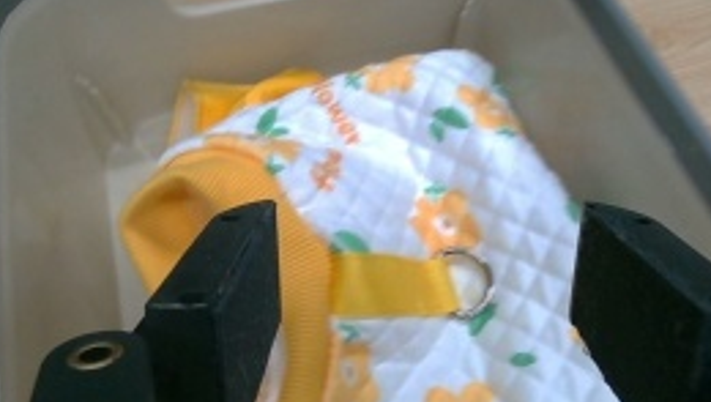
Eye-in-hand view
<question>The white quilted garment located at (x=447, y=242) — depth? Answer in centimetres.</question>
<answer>21.5</answer>
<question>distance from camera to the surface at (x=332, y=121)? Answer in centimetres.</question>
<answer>22.4</answer>
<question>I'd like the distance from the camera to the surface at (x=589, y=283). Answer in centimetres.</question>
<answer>9.6</answer>
